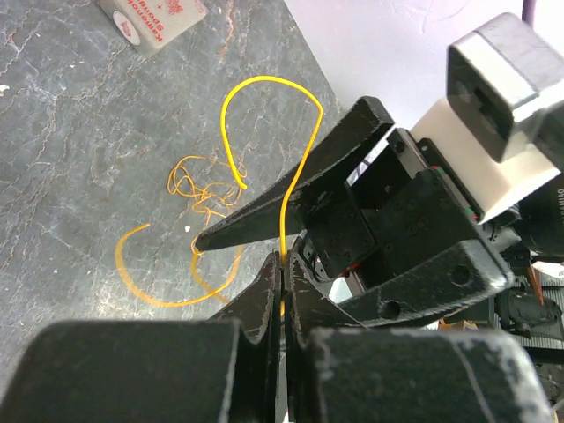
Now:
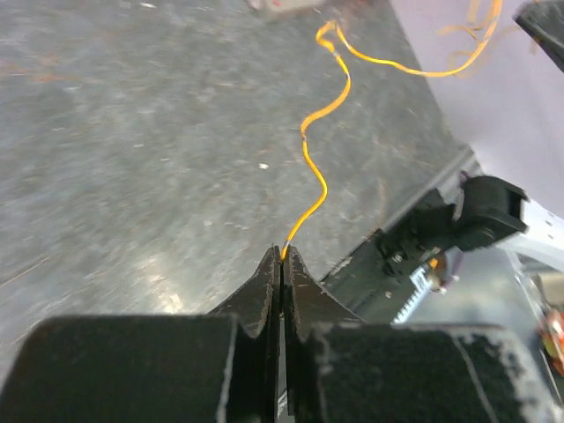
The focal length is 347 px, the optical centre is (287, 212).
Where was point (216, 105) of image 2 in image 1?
[122, 184]
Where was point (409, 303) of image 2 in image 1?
[331, 291]
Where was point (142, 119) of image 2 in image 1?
[47, 239]
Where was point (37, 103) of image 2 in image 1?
out of view
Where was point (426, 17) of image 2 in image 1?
out of view
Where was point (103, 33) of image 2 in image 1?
out of view
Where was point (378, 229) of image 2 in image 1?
[297, 238]
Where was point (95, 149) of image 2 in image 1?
[7, 299]
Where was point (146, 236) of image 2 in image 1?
hidden
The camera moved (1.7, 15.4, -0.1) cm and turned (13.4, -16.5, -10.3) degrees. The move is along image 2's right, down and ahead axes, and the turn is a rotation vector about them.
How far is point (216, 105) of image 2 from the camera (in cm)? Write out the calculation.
In image 1: (122, 184)
Lens distortion: small
Without the rotation = (122, 184) rotated by (-13.4, 16.5, 10.3) degrees = (232, 246)
Disparity in y = 246 - 105 = 141 px
Pixels from centre = 246 - 212 = 34 px
Depth = (focal length * move down - pixels from centre * move ahead) / disparity = (347 * 15.4 - 34 * (-0.1)) / 141 = (5343.8 - (-3.4)) / 141 = 5347.2 / 141 = 37.9 cm
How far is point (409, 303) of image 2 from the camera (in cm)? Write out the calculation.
In image 1: (331, 291)
Lens distortion: small
Without the rotation = (331, 291) rotated by (-13.4, 16.5, 10.3) degrees = (423, 412)
Disparity in y = 412 - 303 = 109 px
Pixels from centre = 412 - 212 = 200 px
Depth = (focal length * move down - pixels from centre * move ahead) / disparity = (347 * 15.4 - 200 * (-0.1)) / 109 = (5343.8 - (-20)) / 109 = 5363.8 / 109 = 49.2 cm
